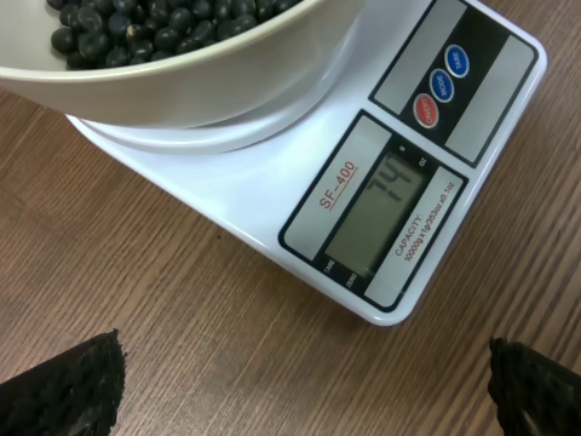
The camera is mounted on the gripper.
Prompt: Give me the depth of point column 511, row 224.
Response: 176 mm

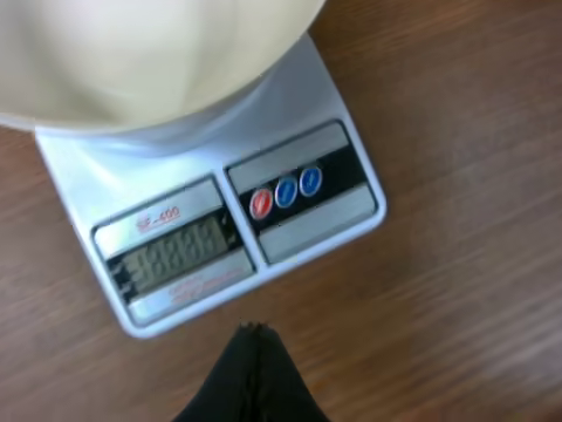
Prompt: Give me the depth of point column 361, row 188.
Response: 205 mm

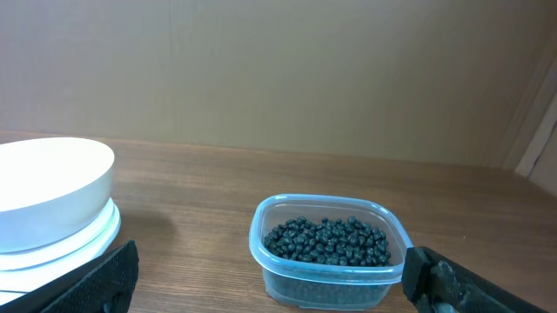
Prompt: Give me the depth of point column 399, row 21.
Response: 524 mm

